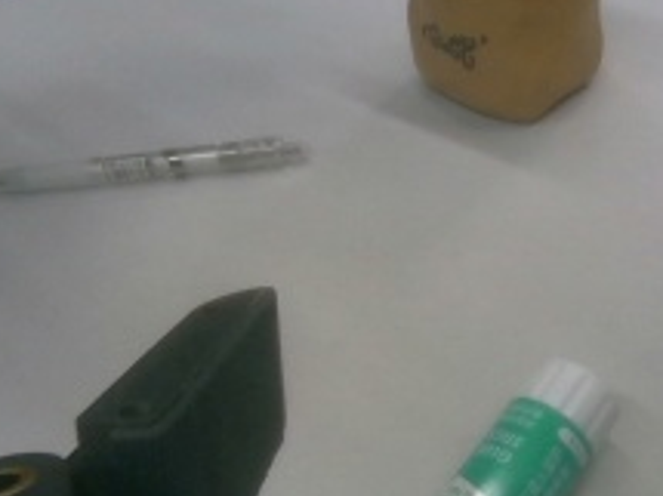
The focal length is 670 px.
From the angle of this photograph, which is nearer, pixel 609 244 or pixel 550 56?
pixel 609 244

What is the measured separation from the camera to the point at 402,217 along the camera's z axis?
0.254 metres

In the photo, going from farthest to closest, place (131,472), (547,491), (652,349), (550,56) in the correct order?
(550,56) → (652,349) → (547,491) → (131,472)

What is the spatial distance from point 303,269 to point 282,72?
145 mm

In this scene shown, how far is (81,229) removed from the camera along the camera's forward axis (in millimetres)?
296

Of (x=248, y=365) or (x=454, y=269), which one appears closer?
(x=248, y=365)

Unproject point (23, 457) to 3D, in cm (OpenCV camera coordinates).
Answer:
(-2.9, 2.0, 7.0)

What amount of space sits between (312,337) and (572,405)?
94mm

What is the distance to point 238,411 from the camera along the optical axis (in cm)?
8.4

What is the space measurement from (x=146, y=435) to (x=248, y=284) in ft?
0.600

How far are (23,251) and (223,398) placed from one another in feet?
0.790

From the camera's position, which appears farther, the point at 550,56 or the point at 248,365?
the point at 550,56

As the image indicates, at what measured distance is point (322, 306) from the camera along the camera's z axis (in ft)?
0.760

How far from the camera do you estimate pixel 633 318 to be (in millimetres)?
194

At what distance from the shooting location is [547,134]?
270 mm

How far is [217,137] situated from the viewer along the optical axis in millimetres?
324

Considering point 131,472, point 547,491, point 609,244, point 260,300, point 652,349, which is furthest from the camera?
point 609,244

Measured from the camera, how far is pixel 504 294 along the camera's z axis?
21.6 centimetres

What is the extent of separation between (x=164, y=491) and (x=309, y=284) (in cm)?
17.4

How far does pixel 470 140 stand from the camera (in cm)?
27.9

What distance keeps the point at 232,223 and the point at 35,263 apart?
0.079 m

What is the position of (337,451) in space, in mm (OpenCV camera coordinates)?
(2, 58, 191)

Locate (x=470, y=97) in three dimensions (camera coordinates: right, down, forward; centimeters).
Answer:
(6.0, -6.5, 28.4)
